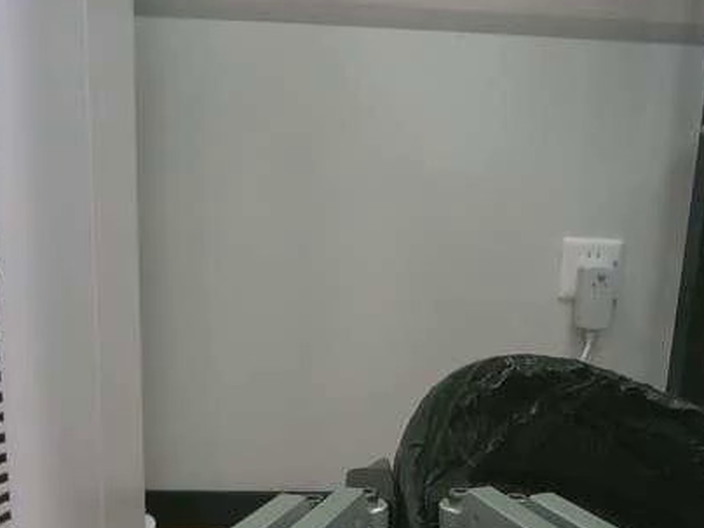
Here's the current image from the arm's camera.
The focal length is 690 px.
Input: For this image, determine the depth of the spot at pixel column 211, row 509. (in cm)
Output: ~94.8cm
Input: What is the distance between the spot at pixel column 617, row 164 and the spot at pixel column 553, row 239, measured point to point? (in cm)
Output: ~13.0cm
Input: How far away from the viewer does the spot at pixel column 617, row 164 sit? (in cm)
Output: ~92.1cm
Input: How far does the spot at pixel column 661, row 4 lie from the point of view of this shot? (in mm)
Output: ~899mm
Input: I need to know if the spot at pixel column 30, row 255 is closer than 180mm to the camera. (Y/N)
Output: N
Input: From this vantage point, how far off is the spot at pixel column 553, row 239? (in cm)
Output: ~92.8cm
